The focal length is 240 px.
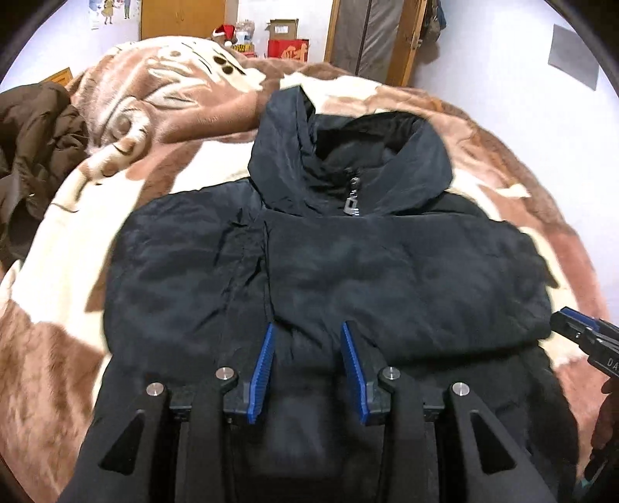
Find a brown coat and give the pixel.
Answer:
(35, 147)

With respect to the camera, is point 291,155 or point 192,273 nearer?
point 192,273

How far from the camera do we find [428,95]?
29.08 inches

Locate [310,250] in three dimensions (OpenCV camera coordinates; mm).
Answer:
(3, -11, 176)

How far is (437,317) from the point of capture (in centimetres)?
14.5

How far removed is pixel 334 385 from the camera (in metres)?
0.136

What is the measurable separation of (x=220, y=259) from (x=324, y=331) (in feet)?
0.307

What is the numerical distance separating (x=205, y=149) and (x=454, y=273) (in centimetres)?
40.7

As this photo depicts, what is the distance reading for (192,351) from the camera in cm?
13.5

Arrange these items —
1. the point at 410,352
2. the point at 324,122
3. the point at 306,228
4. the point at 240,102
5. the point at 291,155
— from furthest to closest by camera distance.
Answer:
the point at 240,102 → the point at 324,122 → the point at 291,155 → the point at 306,228 → the point at 410,352

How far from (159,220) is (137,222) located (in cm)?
2.8

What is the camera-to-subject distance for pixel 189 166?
12.59 inches

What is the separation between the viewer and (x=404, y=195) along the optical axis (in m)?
0.248

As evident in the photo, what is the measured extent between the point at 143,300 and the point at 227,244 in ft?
0.266

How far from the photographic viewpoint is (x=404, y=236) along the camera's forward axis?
0.622 ft

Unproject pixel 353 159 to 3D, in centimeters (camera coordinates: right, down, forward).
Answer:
(5.5, -12.6, 25.9)

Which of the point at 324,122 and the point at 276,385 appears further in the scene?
the point at 324,122

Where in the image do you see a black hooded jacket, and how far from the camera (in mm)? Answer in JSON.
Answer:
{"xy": [368, 263], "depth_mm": 172}

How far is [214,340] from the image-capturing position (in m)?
0.141
